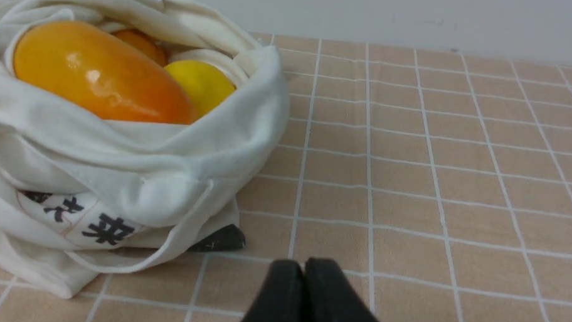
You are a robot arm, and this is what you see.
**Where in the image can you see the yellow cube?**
not in frame

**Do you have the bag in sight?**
yep

